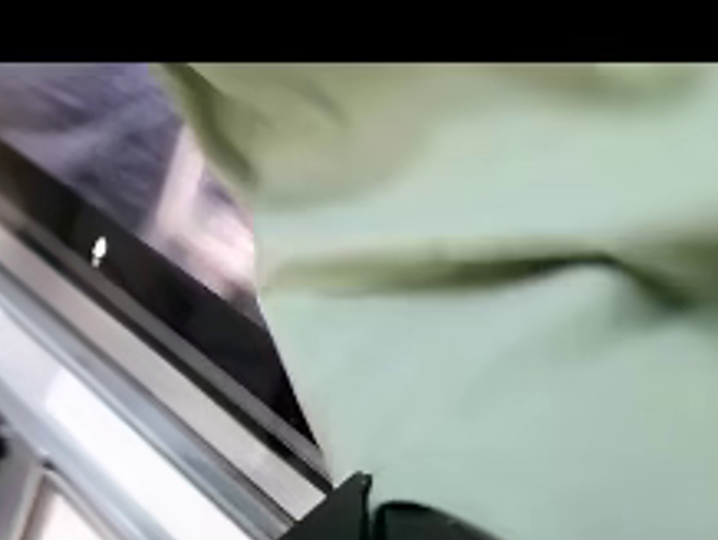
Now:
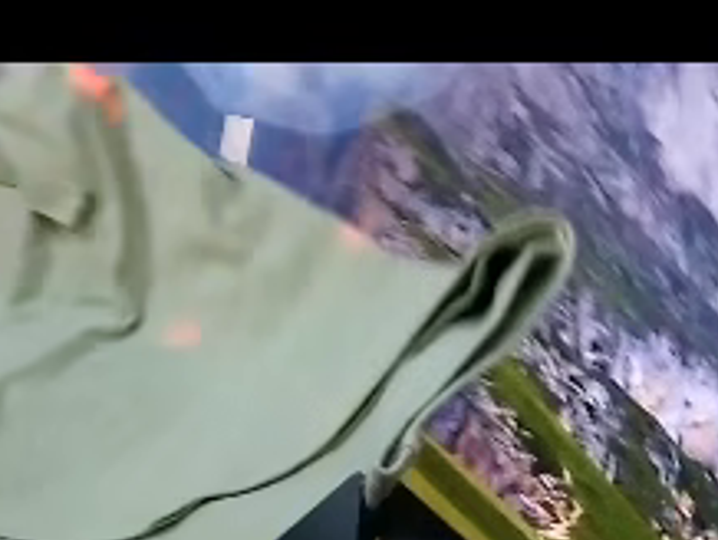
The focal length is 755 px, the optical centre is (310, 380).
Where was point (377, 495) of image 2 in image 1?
on the gripper
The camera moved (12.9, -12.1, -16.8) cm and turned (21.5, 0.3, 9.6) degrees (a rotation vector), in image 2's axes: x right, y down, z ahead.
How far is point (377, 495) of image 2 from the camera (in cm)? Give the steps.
In image 1: it moves with the camera, so can't triangulate
Estimated depth ~ 15.1 cm
